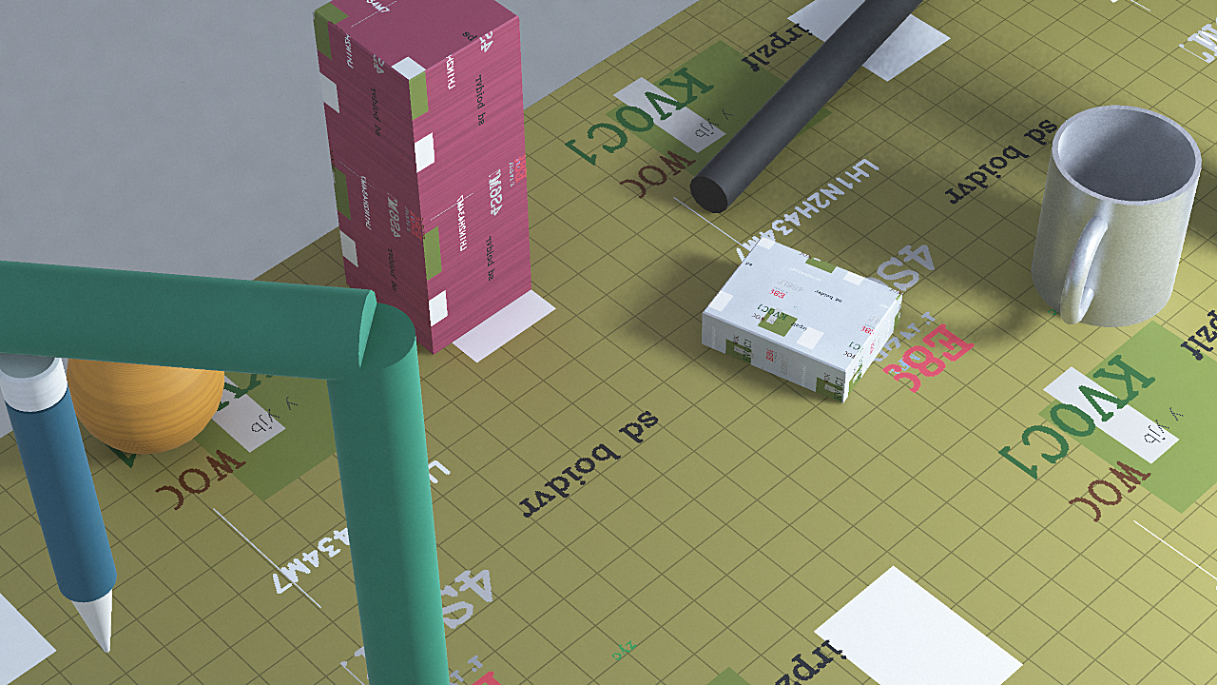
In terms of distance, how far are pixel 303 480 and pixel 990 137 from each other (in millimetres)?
447

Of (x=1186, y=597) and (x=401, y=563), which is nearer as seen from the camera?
(x=401, y=563)

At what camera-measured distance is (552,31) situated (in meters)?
2.496

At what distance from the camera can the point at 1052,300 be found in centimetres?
126.7

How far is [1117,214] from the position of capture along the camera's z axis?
3.941 feet

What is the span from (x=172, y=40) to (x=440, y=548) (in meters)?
1.440

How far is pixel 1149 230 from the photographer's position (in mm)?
1209

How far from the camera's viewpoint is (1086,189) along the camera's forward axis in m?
1.203

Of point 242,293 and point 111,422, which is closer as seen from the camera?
point 242,293

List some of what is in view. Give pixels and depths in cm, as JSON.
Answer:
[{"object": "marker", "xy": [61, 485], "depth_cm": 66.8}, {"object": "box", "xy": [801, 319], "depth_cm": 123.1}]

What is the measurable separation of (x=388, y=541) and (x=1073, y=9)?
2.881ft

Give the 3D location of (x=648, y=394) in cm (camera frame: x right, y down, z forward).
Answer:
(2.1, 2.7, 123.0)

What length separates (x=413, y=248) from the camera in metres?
1.202

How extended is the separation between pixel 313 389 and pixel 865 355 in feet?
0.935

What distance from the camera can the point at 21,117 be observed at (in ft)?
7.909

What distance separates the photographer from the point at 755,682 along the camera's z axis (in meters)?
1.108

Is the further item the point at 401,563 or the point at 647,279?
the point at 647,279

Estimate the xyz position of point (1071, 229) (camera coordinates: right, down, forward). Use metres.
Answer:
(0.237, -0.058, 1.225)
